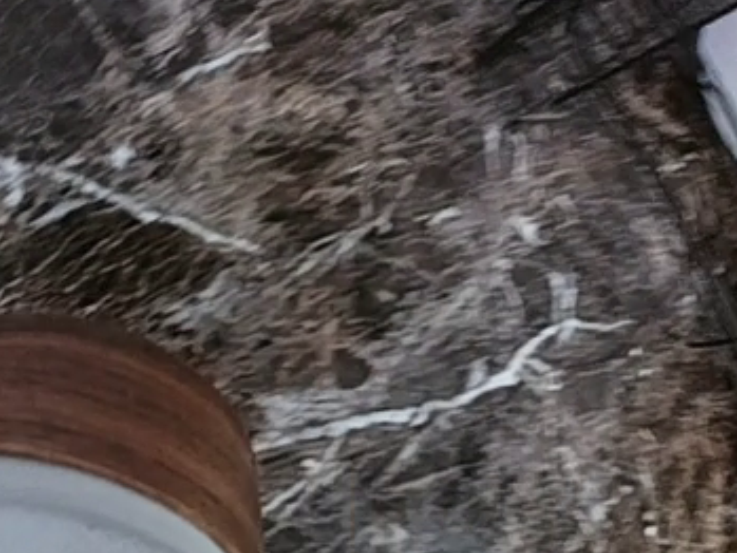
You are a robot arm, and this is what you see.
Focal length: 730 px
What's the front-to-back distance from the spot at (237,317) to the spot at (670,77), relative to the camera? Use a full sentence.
Along the optical axis, the spot at (670,77) lies beyond the spot at (237,317) by 16.2 centimeters.
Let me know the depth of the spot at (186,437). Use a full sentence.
Relative to the camera, the spot at (186,437) sits at a depth of 9.0 centimeters.
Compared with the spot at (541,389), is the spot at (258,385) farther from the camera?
nope
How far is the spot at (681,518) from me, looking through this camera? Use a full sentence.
The z-distance from the camera to the spot at (681,518) is 34.9 centimeters.
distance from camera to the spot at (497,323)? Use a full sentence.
The depth at the spot at (497,323) is 31.2 centimeters.
